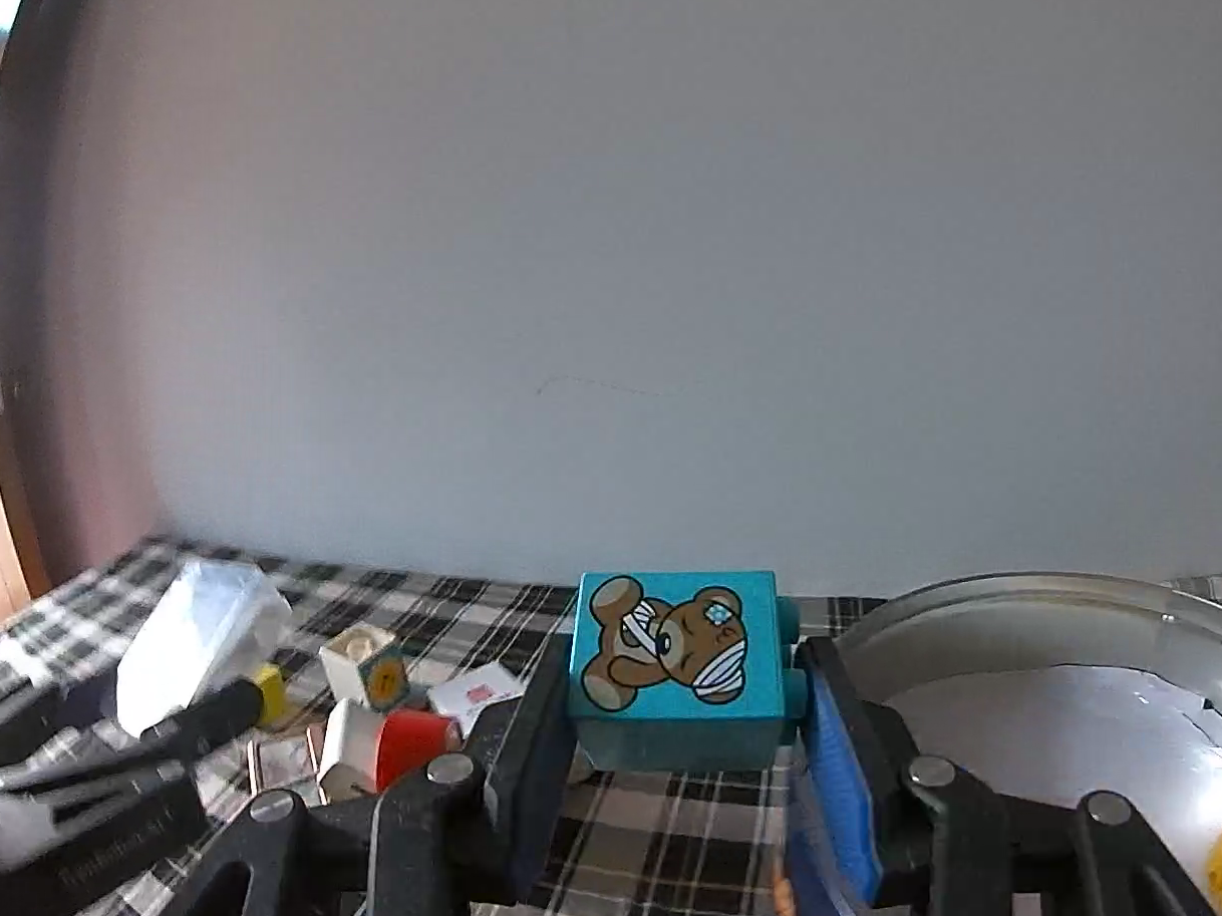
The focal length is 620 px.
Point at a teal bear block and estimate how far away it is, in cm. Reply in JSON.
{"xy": [681, 677], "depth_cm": 9.9}
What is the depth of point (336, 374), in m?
0.41
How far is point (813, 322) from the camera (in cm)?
34.7
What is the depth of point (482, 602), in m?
0.39
